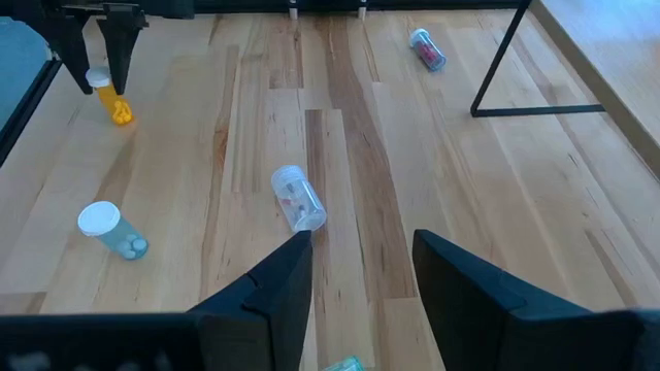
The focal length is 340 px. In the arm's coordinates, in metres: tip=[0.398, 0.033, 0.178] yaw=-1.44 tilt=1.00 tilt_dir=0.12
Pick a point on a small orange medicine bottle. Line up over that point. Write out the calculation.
Small orange medicine bottle: at (114, 106)
Spot straight below the gripper: (346, 351)
Offset right in the picture ≈ -0.248 m
Offset up in the picture ≈ 0.231 m
Picture right, in the arm's axes = (cos(yaw), sin(yaw)) = (cos(-1.44), sin(-1.44)) = (0.130, -0.991)
Picture up, in the arm's axes = (-sin(yaw), cos(yaw)) = (0.991, 0.130)
Move = offset right × picture right + offset up × picture up = -0.248 × (0.130, -0.991) + 0.231 × (0.991, 0.130) = (0.197, 0.276) m
Target = tip + move = (0.398, 0.033) + (0.197, 0.276) = (0.595, 0.309) m
Distance to move = √(0.197² + 0.276²) = 0.339 m
Already lined up (within 0.02 m)? 0.339 ≥ 0.02, so no
